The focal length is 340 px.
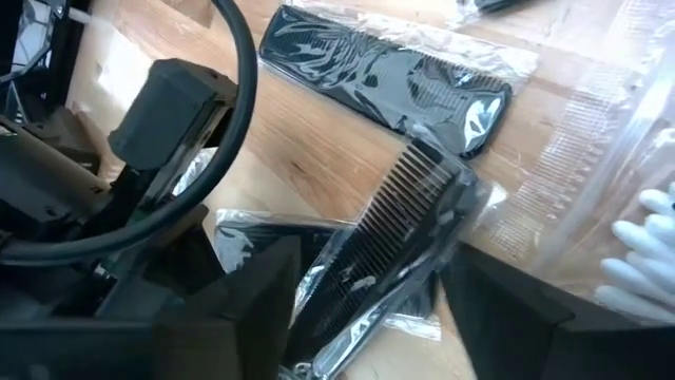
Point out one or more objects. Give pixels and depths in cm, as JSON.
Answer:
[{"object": "wrapped black comb", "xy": [406, 238], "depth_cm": 11.4}]

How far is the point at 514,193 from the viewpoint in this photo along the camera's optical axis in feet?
0.32

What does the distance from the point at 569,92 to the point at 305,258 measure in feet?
0.35

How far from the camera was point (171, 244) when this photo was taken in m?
0.15

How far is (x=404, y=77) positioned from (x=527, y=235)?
0.07 metres

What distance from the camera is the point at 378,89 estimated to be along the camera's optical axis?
0.13 meters

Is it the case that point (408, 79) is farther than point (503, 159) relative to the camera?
Yes

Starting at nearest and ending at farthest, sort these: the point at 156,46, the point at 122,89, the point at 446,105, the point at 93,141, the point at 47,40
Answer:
the point at 446,105, the point at 156,46, the point at 122,89, the point at 93,141, the point at 47,40

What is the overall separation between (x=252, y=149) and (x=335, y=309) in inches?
3.63

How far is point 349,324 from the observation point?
12.5cm

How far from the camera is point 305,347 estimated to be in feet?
0.46

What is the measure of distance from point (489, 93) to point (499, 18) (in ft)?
0.08

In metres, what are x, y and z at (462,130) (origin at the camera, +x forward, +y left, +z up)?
(0.107, -0.039, 0.019)

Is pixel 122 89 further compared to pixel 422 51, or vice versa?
pixel 122 89

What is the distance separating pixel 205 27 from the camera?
0.716 feet

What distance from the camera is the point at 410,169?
117 mm

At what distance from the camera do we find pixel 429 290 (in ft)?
0.36

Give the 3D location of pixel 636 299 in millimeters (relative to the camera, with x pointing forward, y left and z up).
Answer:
(79, -70, -25)
